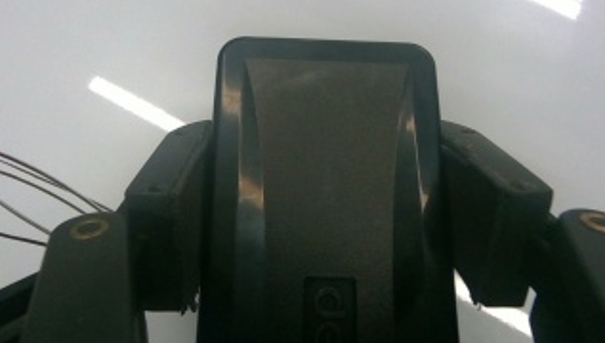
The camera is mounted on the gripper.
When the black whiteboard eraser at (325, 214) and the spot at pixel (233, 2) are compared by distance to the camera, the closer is the black whiteboard eraser at (325, 214).
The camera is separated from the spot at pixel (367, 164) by 90 millimetres.
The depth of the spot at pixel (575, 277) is 64 millimetres.
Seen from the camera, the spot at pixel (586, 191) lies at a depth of 131 millimetres.
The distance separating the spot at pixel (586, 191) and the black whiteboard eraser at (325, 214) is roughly 95 millimetres.
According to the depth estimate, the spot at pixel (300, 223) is 86 millimetres from the camera.
